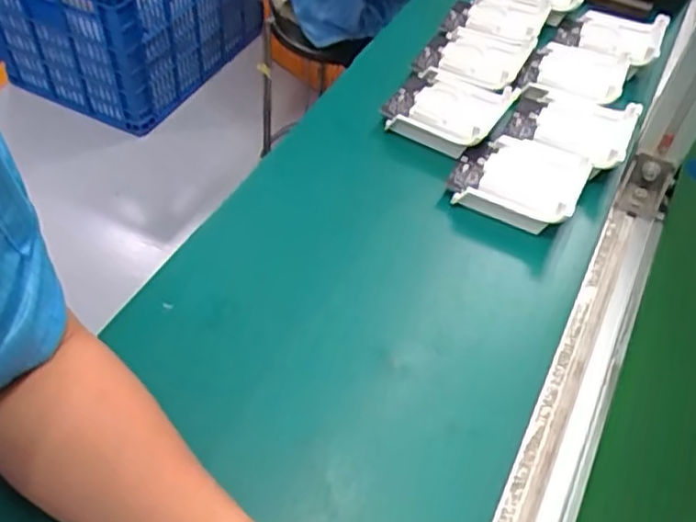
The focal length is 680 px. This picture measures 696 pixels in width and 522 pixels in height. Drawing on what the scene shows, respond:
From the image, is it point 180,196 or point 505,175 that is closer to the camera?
point 505,175

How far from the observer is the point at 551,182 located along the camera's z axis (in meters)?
0.595

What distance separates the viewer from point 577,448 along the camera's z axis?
0.467 meters

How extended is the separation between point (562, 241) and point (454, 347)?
164 millimetres

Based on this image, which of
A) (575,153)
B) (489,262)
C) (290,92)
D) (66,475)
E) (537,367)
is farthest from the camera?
(290,92)

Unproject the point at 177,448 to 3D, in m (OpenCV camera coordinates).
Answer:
(-0.098, 0.108, 0.392)

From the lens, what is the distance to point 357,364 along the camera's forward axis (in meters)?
0.495

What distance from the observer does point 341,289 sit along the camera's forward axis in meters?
0.553

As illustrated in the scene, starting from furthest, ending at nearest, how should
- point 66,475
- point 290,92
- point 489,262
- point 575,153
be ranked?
point 290,92 > point 575,153 > point 489,262 > point 66,475

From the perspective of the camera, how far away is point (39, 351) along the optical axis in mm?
392

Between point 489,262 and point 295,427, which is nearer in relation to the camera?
point 295,427

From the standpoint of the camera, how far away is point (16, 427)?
37.5cm

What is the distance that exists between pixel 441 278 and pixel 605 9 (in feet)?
1.558

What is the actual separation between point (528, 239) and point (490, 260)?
0.047m

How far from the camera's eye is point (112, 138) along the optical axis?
1.855 m

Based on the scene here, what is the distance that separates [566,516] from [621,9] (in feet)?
2.051

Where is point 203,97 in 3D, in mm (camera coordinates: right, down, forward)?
(-356, -401, 1672)

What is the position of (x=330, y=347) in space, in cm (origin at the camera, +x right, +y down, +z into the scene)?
(-1.3, 6.4, 50.3)

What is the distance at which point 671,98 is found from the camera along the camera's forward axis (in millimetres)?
615

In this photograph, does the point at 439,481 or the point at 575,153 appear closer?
the point at 439,481

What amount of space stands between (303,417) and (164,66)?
1631 mm

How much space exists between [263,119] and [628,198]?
1.108 metres

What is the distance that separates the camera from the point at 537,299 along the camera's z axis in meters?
0.545
